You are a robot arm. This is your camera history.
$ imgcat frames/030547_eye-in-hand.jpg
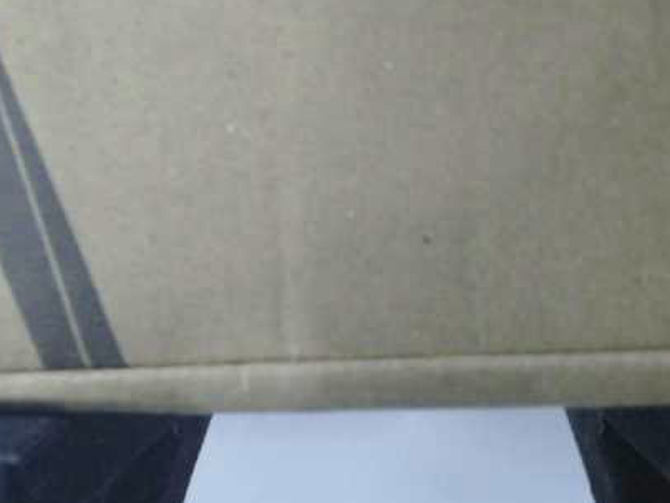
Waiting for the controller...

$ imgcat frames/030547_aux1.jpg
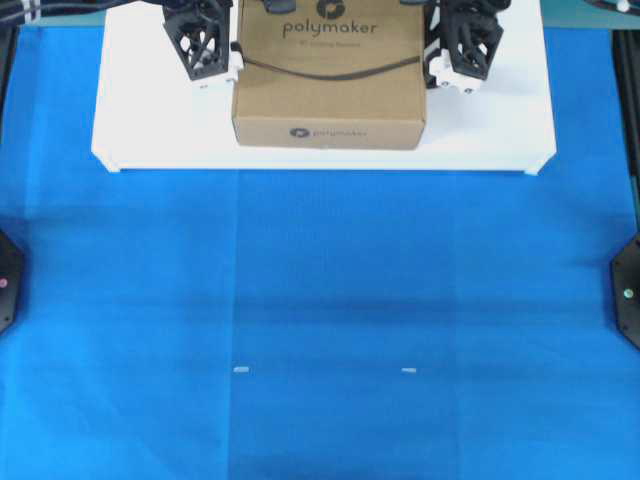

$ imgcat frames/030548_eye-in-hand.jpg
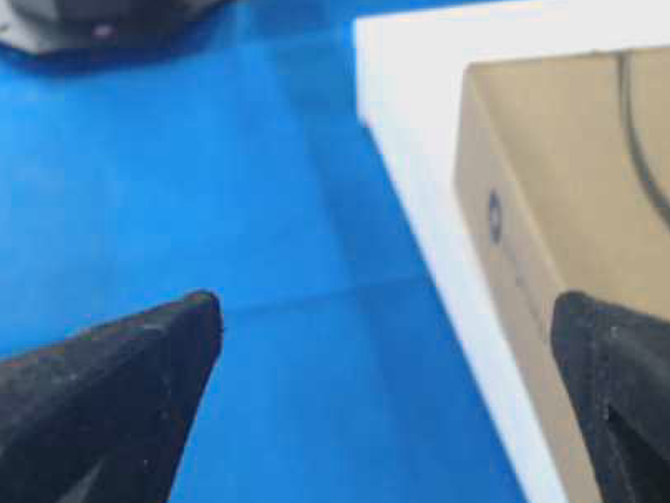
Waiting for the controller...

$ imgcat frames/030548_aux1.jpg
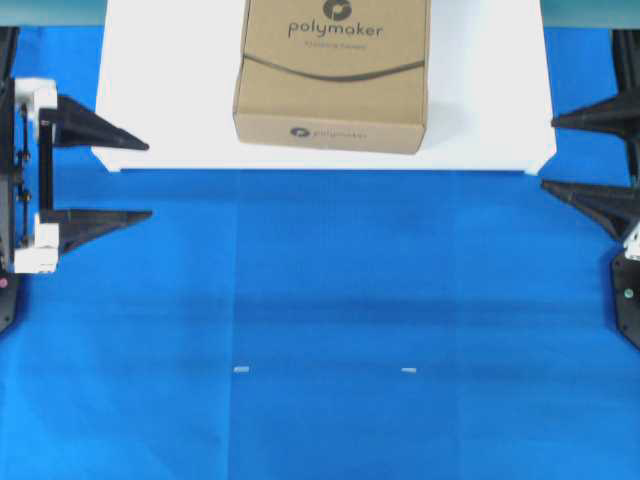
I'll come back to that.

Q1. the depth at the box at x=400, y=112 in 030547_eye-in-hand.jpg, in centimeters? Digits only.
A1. 9.1

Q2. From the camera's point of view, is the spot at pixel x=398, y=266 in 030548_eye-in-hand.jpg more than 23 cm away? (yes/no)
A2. Yes

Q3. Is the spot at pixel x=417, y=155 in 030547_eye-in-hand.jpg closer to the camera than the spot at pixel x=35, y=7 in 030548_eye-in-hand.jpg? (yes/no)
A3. Yes

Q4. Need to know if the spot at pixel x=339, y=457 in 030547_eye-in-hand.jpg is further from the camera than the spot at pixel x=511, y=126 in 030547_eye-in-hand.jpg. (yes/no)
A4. Yes

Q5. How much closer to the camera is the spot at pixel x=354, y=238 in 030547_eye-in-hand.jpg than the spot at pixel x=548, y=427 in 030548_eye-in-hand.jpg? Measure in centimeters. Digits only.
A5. 32.2

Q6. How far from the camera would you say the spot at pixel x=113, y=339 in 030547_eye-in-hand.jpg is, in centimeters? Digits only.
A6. 10.0

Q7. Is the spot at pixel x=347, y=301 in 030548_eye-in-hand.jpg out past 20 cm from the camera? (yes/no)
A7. Yes

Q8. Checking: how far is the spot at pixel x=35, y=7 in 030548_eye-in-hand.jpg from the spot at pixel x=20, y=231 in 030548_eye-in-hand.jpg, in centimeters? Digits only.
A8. 22.0

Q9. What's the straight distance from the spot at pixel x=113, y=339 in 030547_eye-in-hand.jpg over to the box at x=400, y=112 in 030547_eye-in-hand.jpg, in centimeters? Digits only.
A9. 3.4

